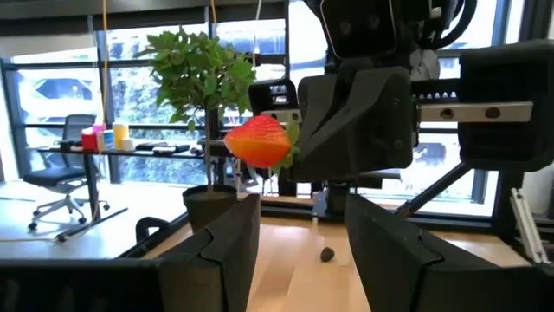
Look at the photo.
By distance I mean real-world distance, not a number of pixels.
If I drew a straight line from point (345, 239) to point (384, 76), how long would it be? about 52 cm
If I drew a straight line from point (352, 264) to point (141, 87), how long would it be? about 385 cm
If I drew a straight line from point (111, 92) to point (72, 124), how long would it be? about 82 cm
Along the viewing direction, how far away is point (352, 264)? about 51 cm
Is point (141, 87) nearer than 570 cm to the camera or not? yes
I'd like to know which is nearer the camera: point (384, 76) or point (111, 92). point (384, 76)
